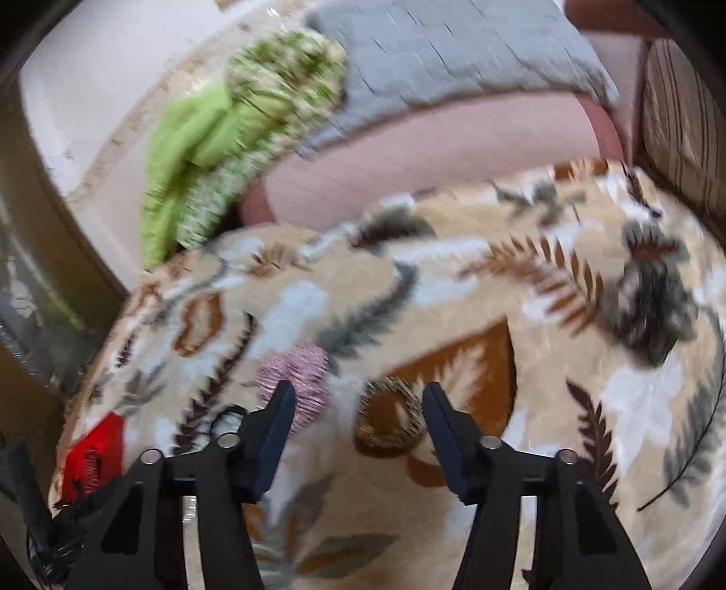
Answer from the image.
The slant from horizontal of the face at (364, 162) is 63 deg.
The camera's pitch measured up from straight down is 50 deg.
